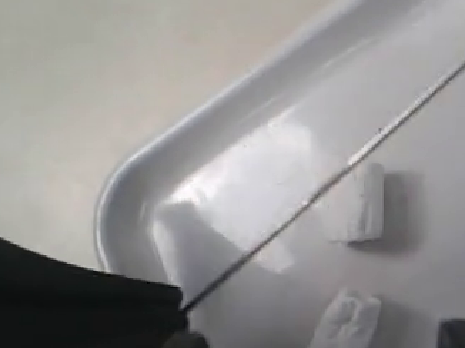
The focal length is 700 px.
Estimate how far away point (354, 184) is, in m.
0.23
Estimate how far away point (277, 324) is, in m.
0.25
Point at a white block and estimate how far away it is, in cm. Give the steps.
Position in the image: (344, 330)
Edge pixels: (319, 324), (367, 346)
Span in the image = sqrt((367 - 319)^2 + (346 - 324)^2) = 53 px
True span: about 1.8 cm
Depth = focal length * true span / span in the image = 700 * 1.8 / 53 = 23.8 cm
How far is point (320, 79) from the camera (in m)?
0.26
